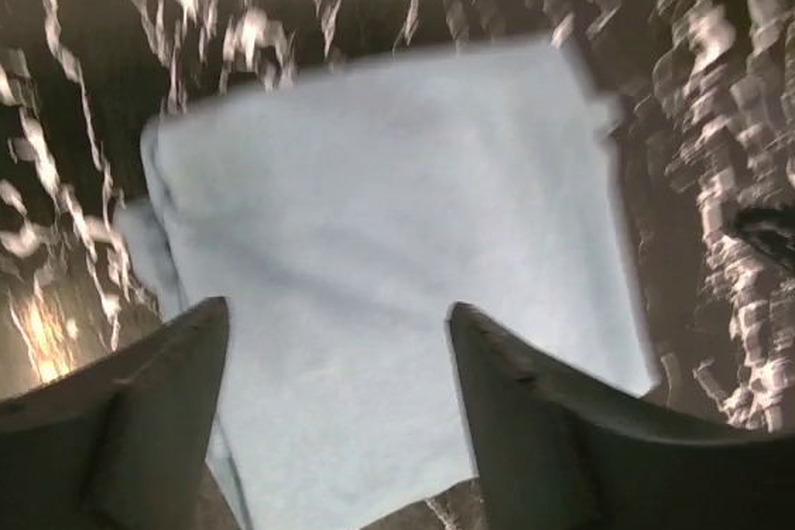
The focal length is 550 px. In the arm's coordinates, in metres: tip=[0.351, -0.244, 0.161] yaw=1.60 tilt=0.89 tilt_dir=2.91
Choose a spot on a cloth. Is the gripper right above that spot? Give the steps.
Cloth: pixel (352, 201)
Where the gripper would land: (265, 283)
Offset right in the picture ≈ 0.043 m
Offset up in the picture ≈ 0.041 m
Picture right, in the arm's axes = (cos(yaw), sin(yaw)) = (cos(1.60), sin(1.60)) = (-0.029, 1.000)
Picture up, in the arm's axes = (-sin(yaw), cos(yaw)) = (-1.000, -0.029)
Move = offset right × picture right + offset up × picture up = 0.043 × (-0.029, 1.000) + 0.041 × (-1.000, -0.029) = (-0.042, 0.042) m
New position = tip + move = (0.351, -0.244) + (-0.042, 0.042) = (0.309, -0.202) m
Length of the move = √((-0.042)² + 0.042²) = 0.059 m
Lined up (within 0.02 m)? 0.059 ≥ 0.02, so no
